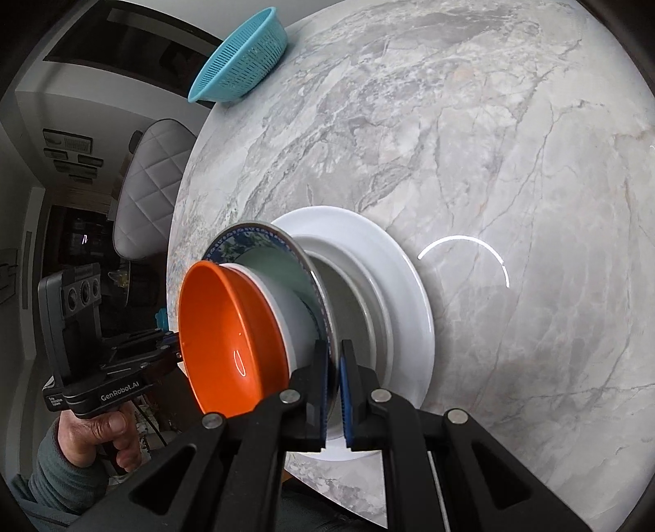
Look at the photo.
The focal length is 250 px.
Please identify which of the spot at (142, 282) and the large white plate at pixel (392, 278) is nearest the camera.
large white plate at pixel (392, 278)
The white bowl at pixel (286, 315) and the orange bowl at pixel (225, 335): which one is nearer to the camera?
white bowl
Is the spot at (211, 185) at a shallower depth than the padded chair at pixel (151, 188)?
yes
